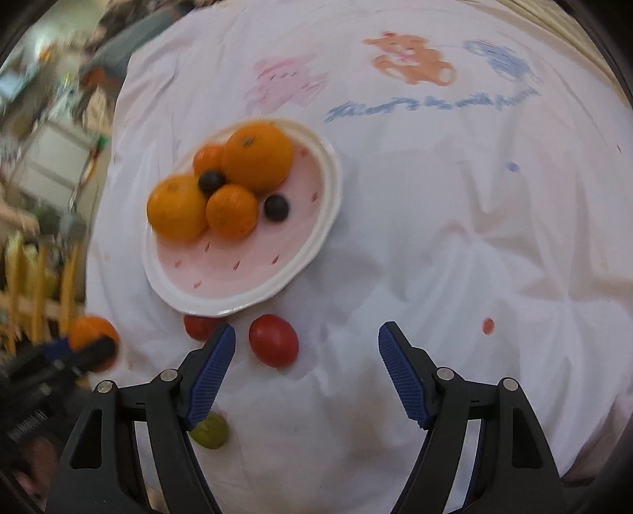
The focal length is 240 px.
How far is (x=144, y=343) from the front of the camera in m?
0.190

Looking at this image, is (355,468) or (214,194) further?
(214,194)

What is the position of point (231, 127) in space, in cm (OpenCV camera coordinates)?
(-8.1, -14.5, 22.3)

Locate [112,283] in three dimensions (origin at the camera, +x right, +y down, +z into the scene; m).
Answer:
(-0.217, 0.023, 0.208)

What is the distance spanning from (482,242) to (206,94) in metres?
0.381

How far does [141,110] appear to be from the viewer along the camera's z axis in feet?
0.987

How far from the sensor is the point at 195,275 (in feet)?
0.649

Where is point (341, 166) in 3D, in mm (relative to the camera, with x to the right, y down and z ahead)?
(28, -79, 187)

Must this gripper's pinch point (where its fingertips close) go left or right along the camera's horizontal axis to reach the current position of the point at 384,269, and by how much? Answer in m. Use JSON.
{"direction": "right", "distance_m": 0.051}

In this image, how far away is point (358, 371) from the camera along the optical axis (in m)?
0.138

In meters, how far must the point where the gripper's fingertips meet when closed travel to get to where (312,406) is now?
0.056

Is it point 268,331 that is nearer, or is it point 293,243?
point 268,331

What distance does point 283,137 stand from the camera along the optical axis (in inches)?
7.05

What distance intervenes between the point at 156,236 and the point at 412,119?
0.882 feet

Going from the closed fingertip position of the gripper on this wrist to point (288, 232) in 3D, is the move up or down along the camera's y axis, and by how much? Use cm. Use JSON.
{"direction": "up", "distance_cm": 6.1}

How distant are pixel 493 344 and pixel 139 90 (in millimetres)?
629

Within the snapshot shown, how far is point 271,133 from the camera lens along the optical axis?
17.3 centimetres

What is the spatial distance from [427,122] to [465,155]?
4.7 cm

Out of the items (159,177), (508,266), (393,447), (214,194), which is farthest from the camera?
(159,177)

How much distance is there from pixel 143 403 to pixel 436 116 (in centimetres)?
28.2

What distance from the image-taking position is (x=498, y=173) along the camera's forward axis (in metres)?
0.145

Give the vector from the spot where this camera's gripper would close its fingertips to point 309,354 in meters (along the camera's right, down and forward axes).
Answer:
(0.000, 0.025, 0.027)

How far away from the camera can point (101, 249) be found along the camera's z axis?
22.1cm

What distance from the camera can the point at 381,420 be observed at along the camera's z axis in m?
0.117

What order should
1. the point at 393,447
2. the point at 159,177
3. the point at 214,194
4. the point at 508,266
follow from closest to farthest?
1. the point at 393,447
2. the point at 508,266
3. the point at 214,194
4. the point at 159,177

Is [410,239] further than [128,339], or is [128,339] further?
[128,339]

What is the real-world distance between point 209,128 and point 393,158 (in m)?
0.218
